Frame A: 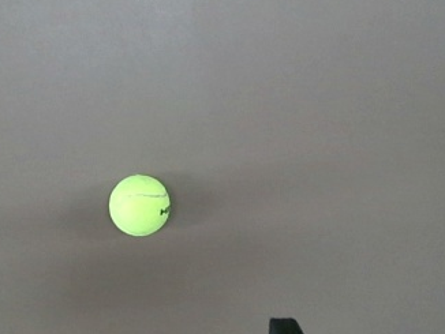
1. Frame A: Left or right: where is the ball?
left
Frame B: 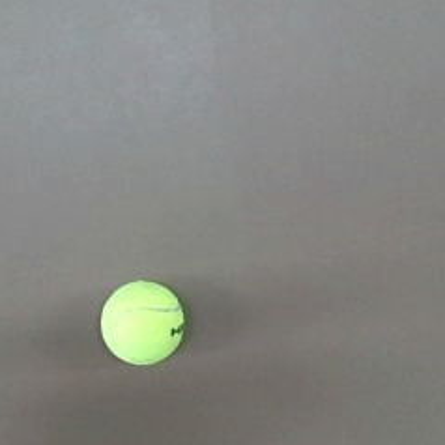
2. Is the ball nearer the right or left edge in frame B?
left
